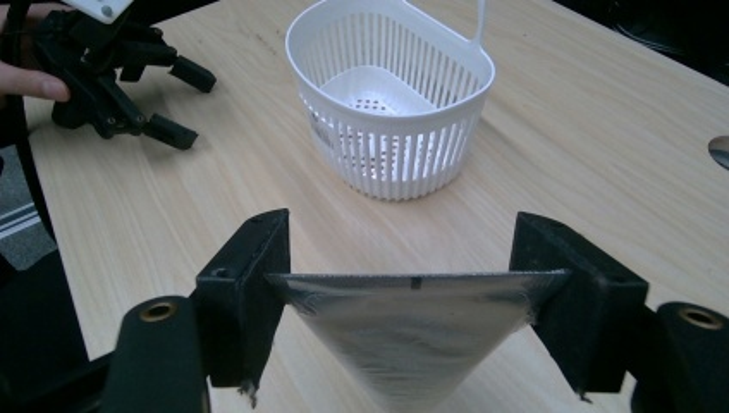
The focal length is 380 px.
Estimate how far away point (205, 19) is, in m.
0.483
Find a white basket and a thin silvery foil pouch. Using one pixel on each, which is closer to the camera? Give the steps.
White basket: pixel (396, 78), depth ≈ 35.3 cm
Thin silvery foil pouch: pixel (411, 329), depth ≈ 7.8 cm
Comparison: 7.8 < 35.3
Closer to the camera: thin silvery foil pouch
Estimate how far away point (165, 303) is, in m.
0.066
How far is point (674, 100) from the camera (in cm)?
36.6
